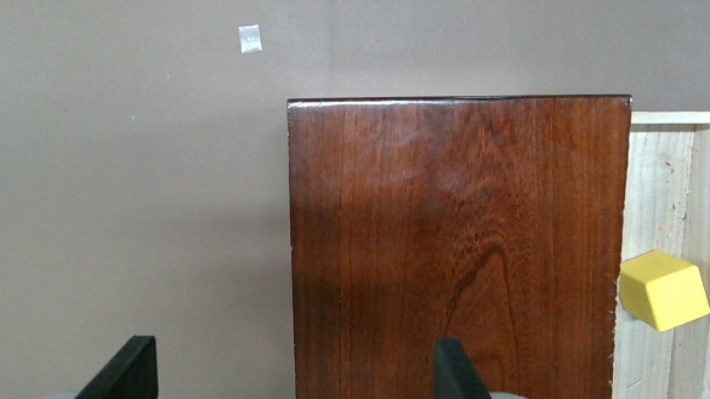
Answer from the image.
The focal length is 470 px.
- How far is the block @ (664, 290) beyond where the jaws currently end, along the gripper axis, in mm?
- 243 millimeters
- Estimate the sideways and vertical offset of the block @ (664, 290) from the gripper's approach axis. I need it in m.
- right: 0.309 meters / down: 0.061 meters
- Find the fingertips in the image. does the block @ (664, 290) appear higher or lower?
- higher
